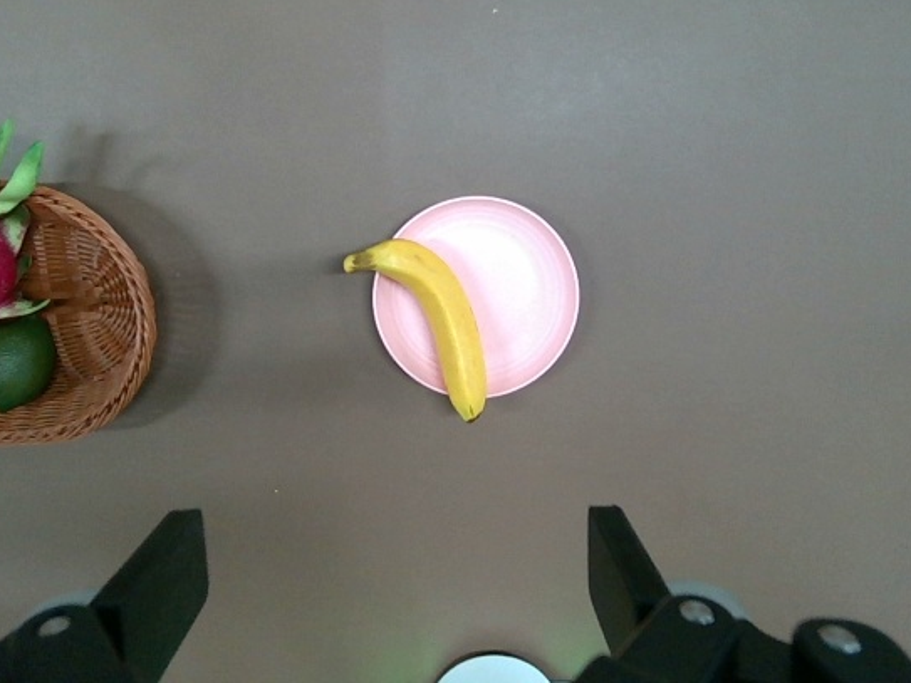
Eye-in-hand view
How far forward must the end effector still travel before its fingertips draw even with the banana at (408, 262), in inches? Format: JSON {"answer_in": 17.3}
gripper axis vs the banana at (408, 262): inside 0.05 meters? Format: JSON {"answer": true}
